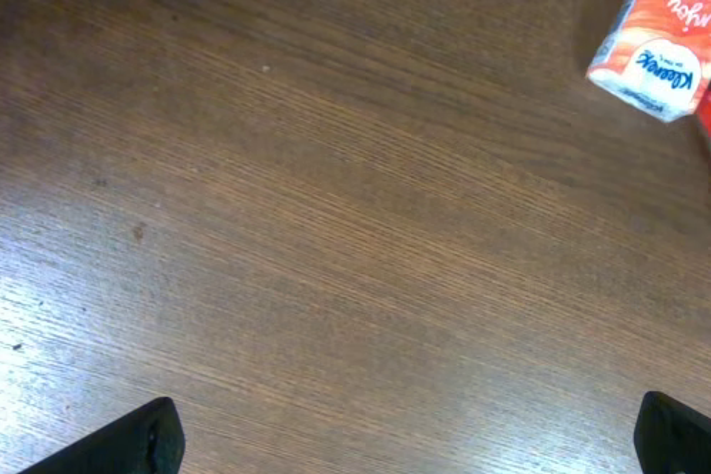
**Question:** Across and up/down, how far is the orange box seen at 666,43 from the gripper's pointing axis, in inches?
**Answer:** 5.0 inches right and 2.7 inches up

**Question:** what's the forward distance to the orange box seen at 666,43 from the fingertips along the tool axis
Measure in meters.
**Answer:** 0.182 meters

